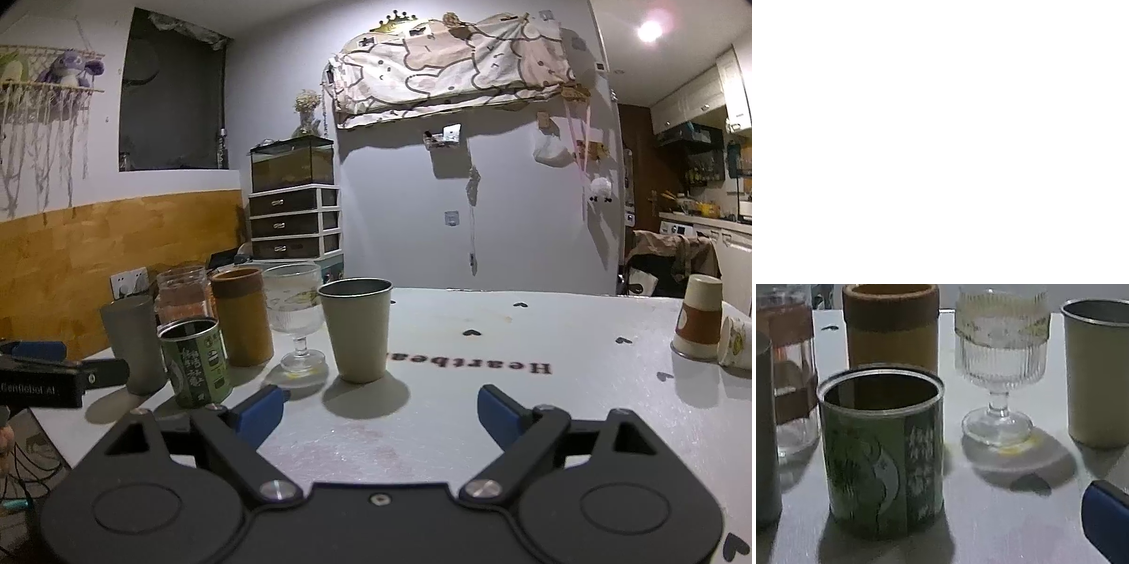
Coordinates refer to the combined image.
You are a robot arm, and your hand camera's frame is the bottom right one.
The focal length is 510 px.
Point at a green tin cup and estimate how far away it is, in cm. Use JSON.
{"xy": [883, 449], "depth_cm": 27.0}
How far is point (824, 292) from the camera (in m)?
1.357
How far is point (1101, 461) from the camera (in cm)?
36.2
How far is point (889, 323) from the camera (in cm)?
35.8
